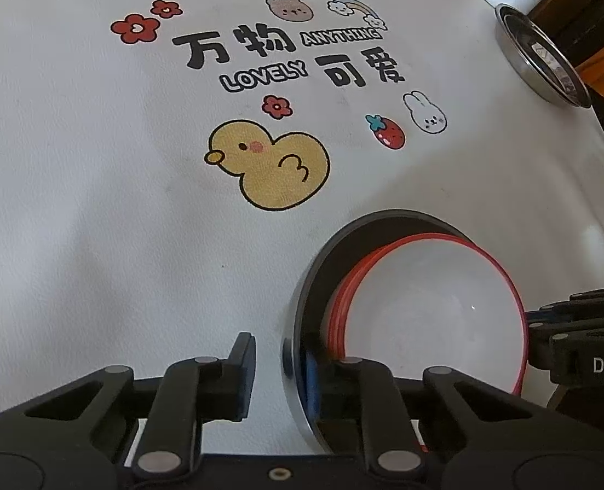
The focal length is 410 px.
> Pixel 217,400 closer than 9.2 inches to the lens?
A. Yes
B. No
A
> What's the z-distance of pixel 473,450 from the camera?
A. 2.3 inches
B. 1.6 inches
A
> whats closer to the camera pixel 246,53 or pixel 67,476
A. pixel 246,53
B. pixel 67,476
B
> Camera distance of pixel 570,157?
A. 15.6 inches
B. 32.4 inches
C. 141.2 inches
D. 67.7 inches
A
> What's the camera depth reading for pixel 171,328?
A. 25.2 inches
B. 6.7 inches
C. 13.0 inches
B
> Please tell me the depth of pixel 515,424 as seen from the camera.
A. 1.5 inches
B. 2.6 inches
B
